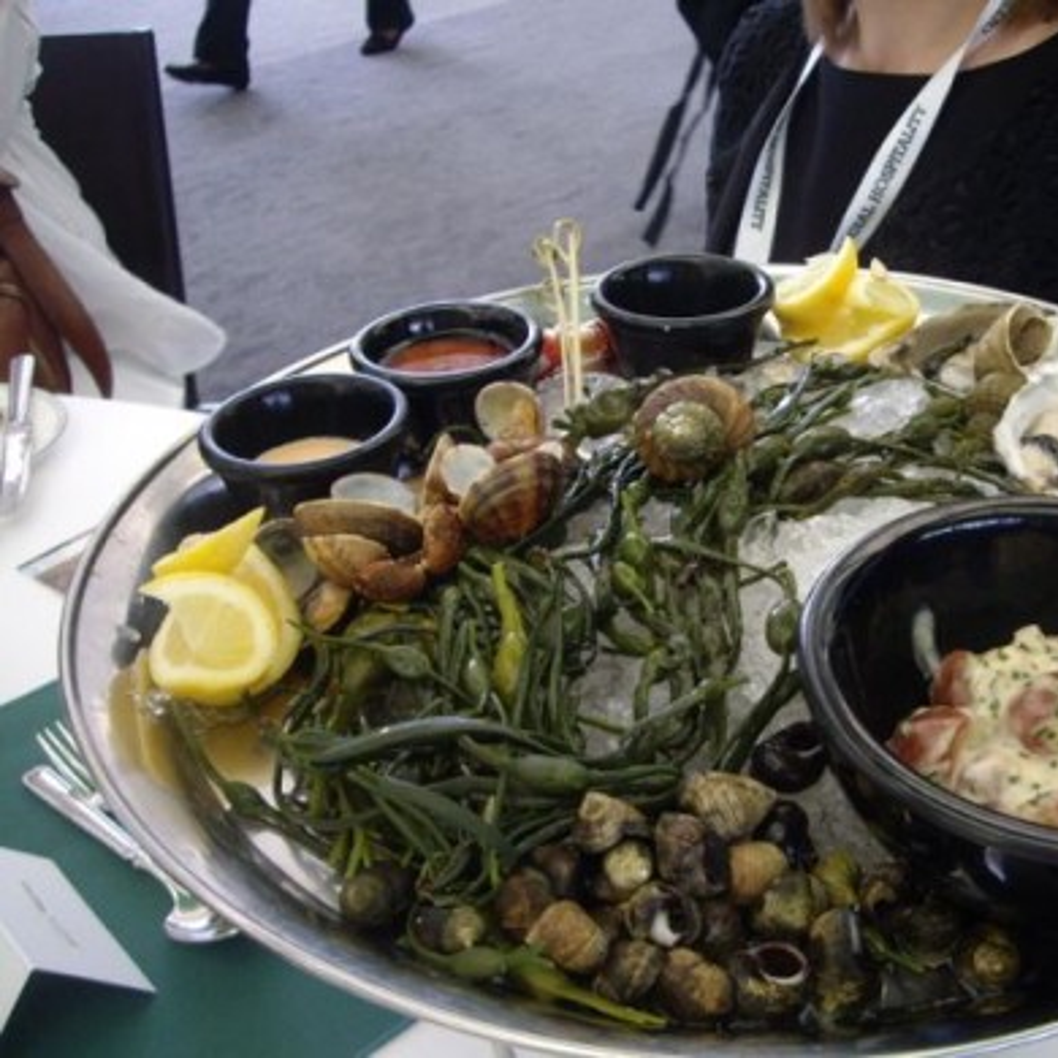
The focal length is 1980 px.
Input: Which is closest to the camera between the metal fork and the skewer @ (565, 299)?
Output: The metal fork.
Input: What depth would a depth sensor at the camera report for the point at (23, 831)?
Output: 76.3 cm.
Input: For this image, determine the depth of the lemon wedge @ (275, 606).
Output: 68.4 cm.
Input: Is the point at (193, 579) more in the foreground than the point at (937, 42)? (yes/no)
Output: Yes.
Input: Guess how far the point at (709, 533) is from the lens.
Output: 71.0 cm.
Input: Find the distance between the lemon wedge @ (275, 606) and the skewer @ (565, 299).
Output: 24.9 cm.
